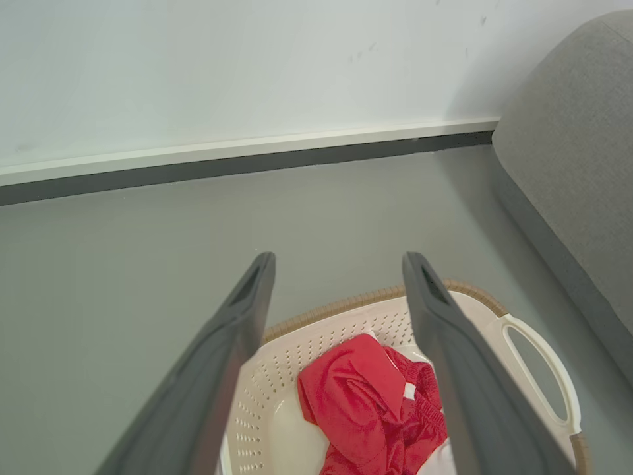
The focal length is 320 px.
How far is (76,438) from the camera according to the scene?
34.1cm

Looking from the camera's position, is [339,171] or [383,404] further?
[339,171]

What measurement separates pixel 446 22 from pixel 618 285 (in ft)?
1.387

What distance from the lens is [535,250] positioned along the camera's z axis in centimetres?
52.0

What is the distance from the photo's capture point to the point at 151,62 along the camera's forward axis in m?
0.409

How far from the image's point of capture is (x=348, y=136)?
0.561 metres

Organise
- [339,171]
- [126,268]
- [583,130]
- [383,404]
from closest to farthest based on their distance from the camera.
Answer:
[383,404], [583,130], [126,268], [339,171]

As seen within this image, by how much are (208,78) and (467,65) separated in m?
0.409

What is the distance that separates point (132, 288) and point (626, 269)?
622mm

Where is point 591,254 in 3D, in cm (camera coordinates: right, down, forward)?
(34.9, 2.1, 37.0)

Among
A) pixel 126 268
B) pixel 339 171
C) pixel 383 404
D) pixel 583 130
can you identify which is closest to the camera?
pixel 383 404

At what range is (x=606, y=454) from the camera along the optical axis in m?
0.349

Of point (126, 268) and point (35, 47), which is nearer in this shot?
point (35, 47)

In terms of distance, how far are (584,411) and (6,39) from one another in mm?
830

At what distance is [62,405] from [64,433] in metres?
0.031

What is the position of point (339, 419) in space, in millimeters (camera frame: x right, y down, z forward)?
(25, 189, 318)

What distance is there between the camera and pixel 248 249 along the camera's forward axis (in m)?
0.494

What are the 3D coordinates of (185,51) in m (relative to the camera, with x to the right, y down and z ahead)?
(-0.161, -0.231, 0.409)

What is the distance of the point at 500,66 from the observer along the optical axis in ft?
1.734

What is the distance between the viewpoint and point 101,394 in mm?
369

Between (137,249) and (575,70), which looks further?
(137,249)

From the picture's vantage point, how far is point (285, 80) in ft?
1.536

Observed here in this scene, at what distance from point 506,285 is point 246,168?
1.574 ft
